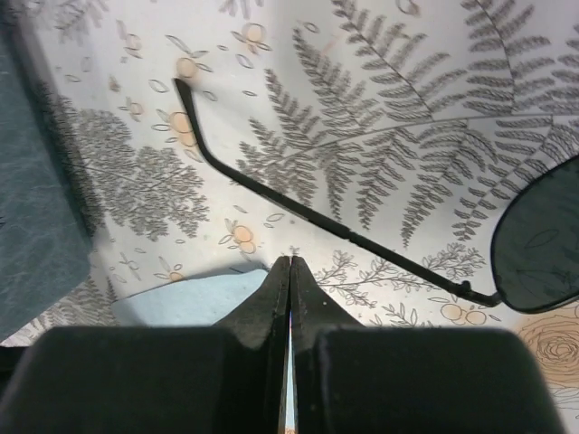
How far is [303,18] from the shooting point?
0.124 metres

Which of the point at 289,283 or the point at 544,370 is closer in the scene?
the point at 289,283

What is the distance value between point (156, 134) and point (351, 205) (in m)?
0.097

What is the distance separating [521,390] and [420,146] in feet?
0.374

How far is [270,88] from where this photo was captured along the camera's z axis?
13.9 centimetres

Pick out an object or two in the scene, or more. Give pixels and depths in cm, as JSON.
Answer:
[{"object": "floral table cover", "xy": [407, 117], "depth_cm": 12.8}, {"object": "sunglasses", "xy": [541, 237], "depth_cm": 13.3}]

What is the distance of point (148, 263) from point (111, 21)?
129 millimetres

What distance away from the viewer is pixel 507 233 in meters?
0.136

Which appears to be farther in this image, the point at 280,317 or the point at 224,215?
the point at 224,215

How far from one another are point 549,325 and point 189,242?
6.87 inches

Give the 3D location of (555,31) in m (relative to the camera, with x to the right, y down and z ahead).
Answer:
(0.078, -0.056, 0.104)

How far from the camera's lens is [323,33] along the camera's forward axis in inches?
4.88

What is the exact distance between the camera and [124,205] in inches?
7.75

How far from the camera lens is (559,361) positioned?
0.155m

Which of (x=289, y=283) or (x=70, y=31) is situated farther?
(x=70, y=31)

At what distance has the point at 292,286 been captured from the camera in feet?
0.355

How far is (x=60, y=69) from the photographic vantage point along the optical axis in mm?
167

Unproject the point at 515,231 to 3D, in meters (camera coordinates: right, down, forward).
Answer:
(0.085, 0.004, 0.135)
